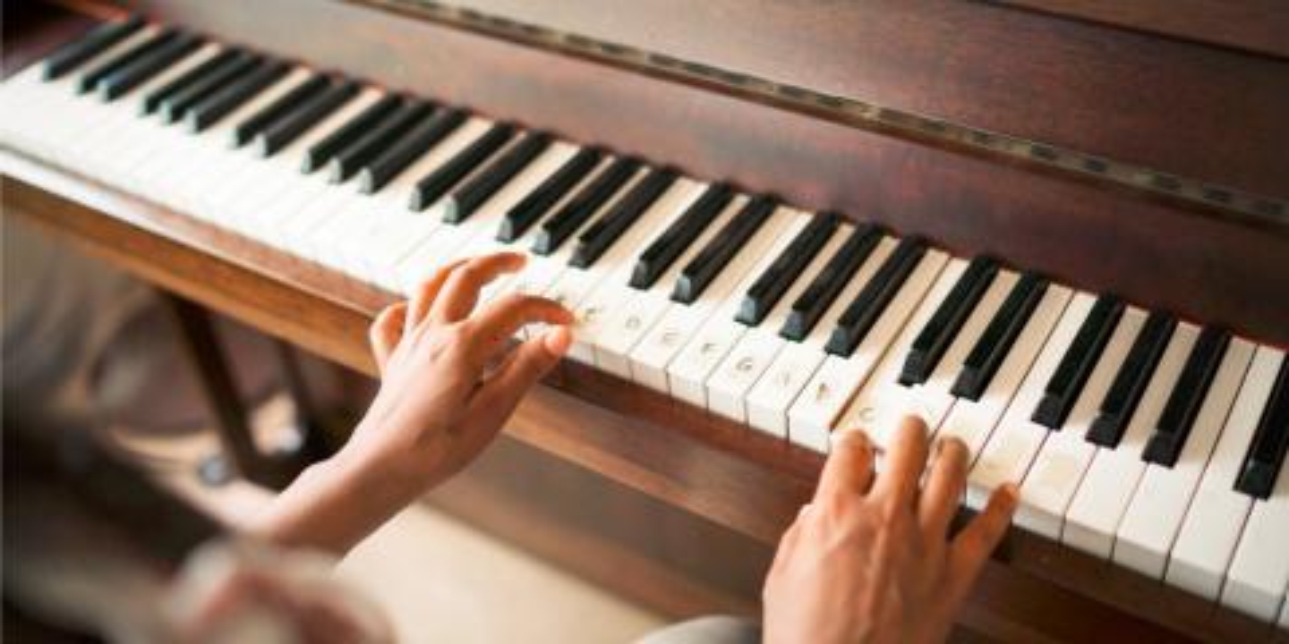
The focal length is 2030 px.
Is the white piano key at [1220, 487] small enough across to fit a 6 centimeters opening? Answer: Yes.
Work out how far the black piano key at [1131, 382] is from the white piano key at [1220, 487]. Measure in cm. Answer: 8.2 centimeters.
